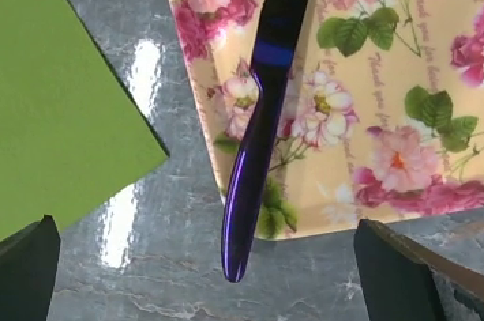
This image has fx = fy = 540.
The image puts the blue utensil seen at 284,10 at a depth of 10in.
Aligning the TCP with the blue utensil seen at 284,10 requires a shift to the right.
